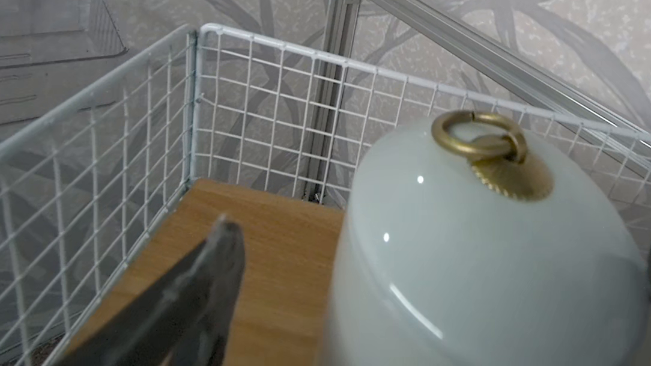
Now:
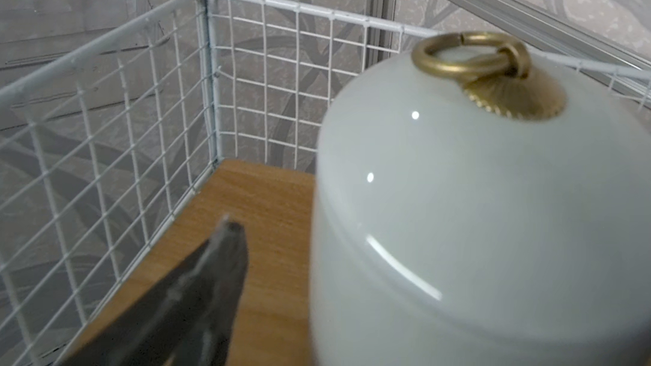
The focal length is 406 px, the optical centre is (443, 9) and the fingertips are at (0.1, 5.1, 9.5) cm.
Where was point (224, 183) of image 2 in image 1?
[199, 202]
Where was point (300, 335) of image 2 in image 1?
[273, 342]
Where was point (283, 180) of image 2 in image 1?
[253, 201]
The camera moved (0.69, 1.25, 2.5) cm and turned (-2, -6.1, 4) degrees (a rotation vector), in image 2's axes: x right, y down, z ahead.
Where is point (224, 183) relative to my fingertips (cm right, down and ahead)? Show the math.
Same point in image 1: (199, 202)
Lens distortion: small
Corrected for the turn = (199, 202) rotated by (2, 6.1, -4) degrees = (270, 189)
Parallax in x = 270 - 224 = 46 px
Pixels from centre = 270 - 443 = -173 px
Depth = (focal length × move right - pixels from centre × move ahead) / parallax = (406 × 0.69 - (-173) × 2.5) / 46 = (280.14 - (-432.5)) / 46 = 712.64 / 46 = 15.5 cm
Right of the camera ≈ -8.3 cm
Down from the camera ≈ 6.2 cm
From the fingertips = (right, down, depth) - fingertips = (-8.3, 6.2, 15.5) - (0.1, 5.1, 9.5) = (-8.4, 1.1, 6.0) cm
Would the fingertips close on that exact spot? no
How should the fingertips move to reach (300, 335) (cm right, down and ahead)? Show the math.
Same point in image 1: (273, 342)
Lens distortion: small
Corrected for the turn = (273, 342) rotated by (2, 6.1, -4) degrees = (347, 317)
Parallax in x = 347 - 300 = 47 px
Pixels from centre = 347 - 443 = -96 px
Depth = (focal length × move right - pixels from centre × move ahead) / parallax = (406 × 0.69 - (-96) × 2.5) / 47 = (280.14 - (-240)) / 47 = 520.14 / 47 = 11.1 cm
Right of the camera ≈ -3.9 cm
Down from the camera ≈ 8.3 cm
From the fingertips = (right, down, depth) - fingertips = (-3.9, 8.3, 11.1) - (0.1, 5.1, 9.5) = (-4.0, 3.2, 1.6) cm
Would the fingertips close on that exact spot? no
